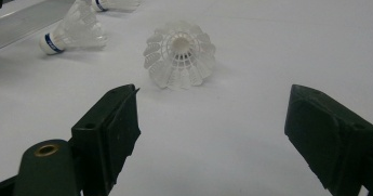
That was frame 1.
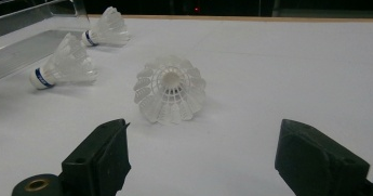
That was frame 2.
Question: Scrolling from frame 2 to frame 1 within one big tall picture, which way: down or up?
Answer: down

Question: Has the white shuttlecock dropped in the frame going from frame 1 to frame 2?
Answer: yes

